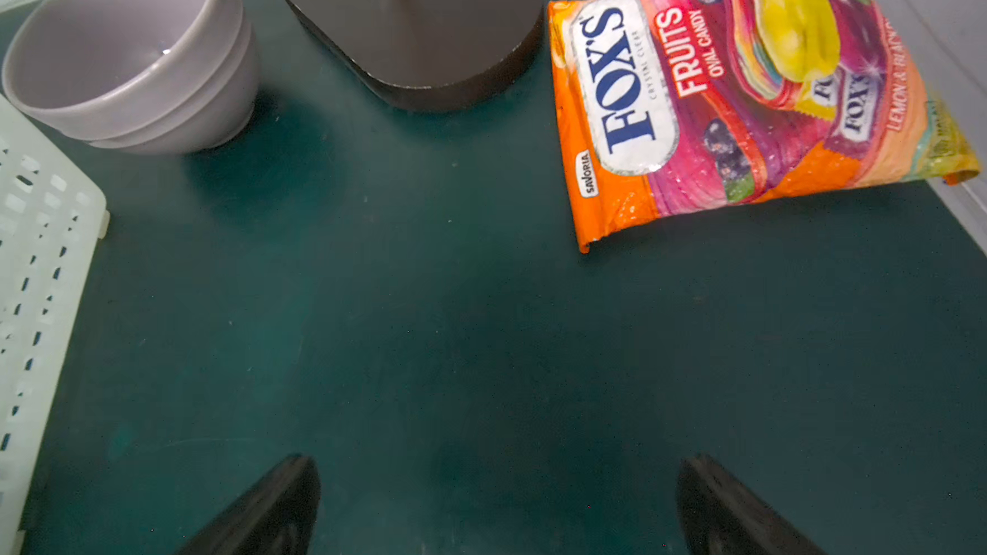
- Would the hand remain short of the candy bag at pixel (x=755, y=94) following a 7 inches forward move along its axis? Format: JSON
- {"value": false}
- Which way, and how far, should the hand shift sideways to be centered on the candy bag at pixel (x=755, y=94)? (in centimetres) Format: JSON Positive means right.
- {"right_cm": 11.4}
